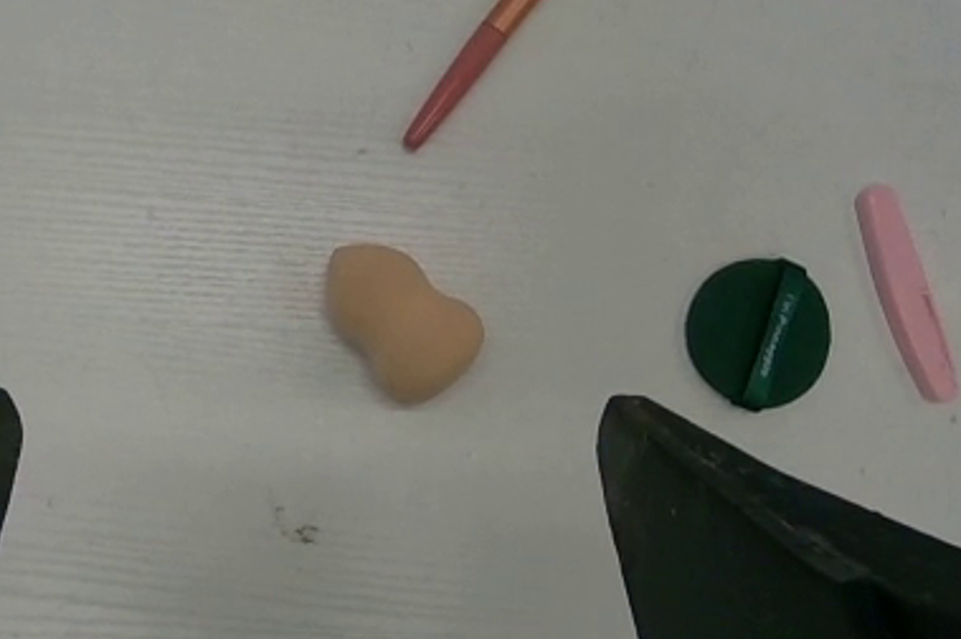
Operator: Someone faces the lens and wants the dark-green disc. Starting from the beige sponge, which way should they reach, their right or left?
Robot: left
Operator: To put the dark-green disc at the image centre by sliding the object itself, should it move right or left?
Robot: left
